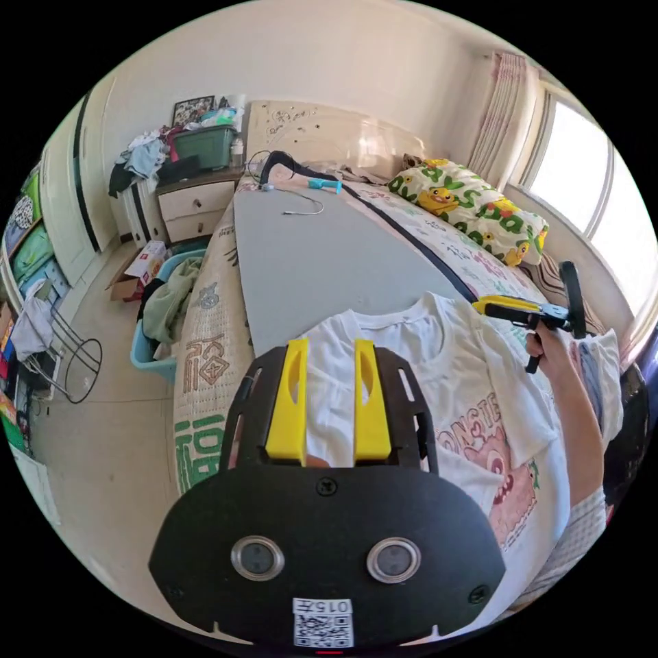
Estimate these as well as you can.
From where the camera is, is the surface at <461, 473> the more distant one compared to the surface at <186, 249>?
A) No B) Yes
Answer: A)
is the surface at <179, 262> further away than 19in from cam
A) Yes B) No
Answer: A)
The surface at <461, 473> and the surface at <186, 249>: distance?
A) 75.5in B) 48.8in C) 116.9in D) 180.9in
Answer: A)
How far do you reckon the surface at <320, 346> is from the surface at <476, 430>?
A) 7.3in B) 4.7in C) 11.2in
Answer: C)
